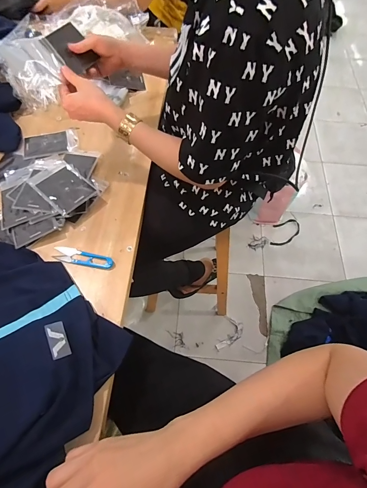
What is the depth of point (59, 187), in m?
0.599
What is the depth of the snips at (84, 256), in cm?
55.6
